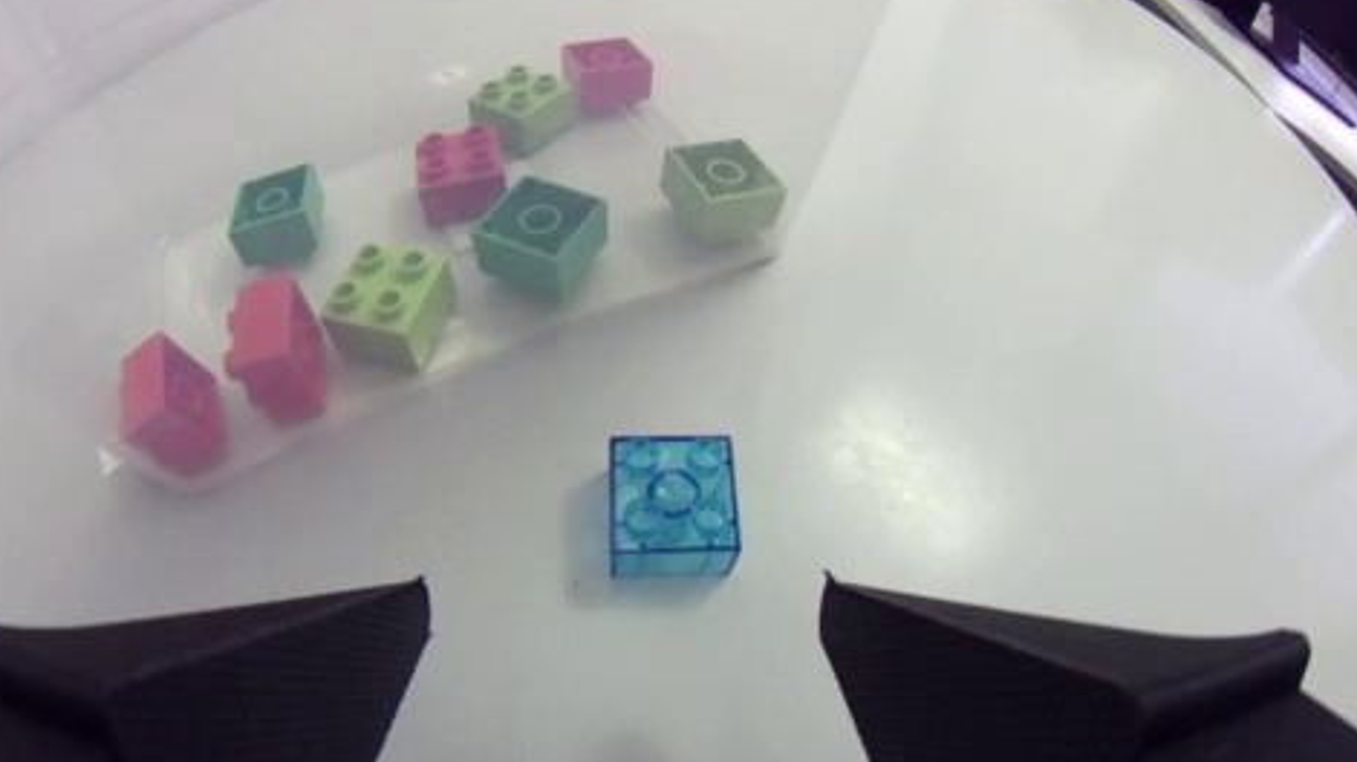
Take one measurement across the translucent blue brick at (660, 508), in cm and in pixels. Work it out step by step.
Real size ≈ 3.0 cm
Opposite edges: (607, 508), (734, 508)
Size in the image = 734 − 607 = 127 px
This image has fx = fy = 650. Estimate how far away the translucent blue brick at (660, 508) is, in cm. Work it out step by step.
Distance = focal length × real size ÷ size in the image = 650 × 3.0 ÷ 127 = 15.4 cm
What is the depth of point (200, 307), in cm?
11.9
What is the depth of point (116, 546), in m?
0.165
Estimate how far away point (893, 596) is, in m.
0.085
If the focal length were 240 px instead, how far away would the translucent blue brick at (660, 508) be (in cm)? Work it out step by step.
Distance = focal length × real size ÷ size in the image = 240 × 3.0 ÷ 127 = 5.7 cm
